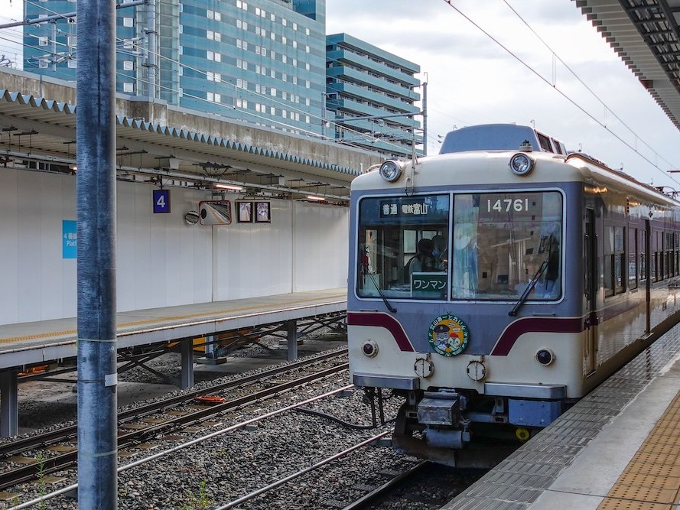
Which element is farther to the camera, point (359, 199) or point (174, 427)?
point (174, 427)

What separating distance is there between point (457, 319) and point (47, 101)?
6.74 m

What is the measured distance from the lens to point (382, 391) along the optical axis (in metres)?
8.10

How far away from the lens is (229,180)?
58.9ft

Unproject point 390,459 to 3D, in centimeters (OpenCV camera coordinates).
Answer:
(58, 236, 878)

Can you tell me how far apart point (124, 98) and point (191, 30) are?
54142 mm

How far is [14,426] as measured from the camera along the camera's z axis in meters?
10.4

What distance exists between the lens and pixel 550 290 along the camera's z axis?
22.3ft

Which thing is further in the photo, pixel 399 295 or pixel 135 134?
pixel 135 134

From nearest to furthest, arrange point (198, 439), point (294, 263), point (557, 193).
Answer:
point (557, 193)
point (198, 439)
point (294, 263)

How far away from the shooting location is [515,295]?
6889 mm

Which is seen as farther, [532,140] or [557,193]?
[532,140]

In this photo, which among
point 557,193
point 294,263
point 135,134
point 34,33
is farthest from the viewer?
point 34,33

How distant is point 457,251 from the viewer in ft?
23.2

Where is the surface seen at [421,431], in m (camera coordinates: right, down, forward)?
(0.87, 1.88, 8.12)

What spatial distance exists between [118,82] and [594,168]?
60464 mm

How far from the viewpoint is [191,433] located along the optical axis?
1031 centimetres

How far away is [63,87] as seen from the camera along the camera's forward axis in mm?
16664

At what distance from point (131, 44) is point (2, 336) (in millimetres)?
9907

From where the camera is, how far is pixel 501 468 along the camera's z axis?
5157mm

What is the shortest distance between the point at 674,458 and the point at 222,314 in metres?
10.5

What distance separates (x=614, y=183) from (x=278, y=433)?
524 cm

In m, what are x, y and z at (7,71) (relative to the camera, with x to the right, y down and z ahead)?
(-6.74, -3.72, 15.64)
